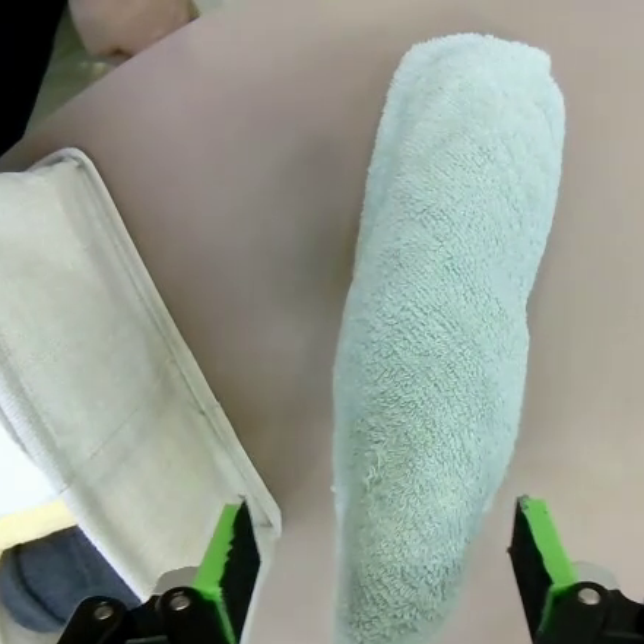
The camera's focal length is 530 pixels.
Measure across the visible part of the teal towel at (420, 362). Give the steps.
Physical size: about 6.0 cm
Edge pixels: (338, 348), (524, 380)
Size in the image = sqrt((524 - 338)^2 + (380 - 348)^2) = 189 px
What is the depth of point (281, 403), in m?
0.306
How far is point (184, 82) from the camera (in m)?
0.234
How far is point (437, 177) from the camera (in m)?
0.178
